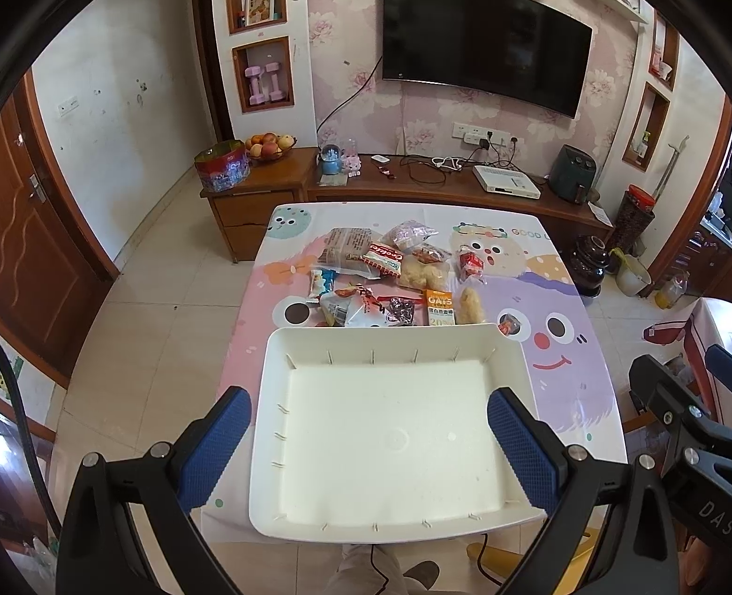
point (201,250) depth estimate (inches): 61.2
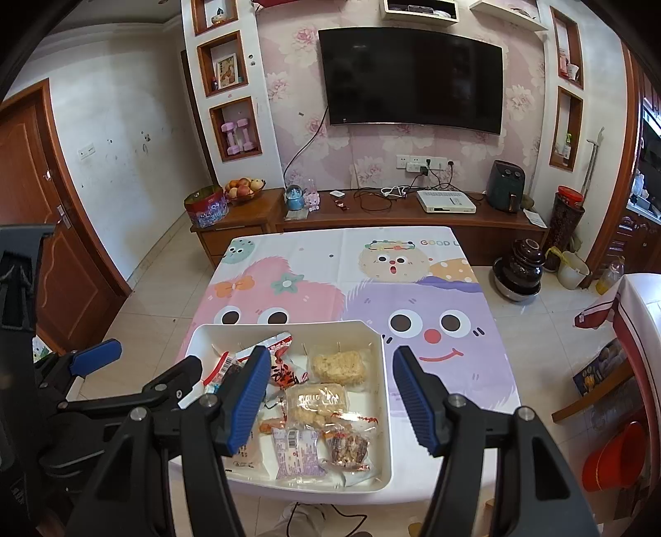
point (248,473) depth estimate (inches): 11.0
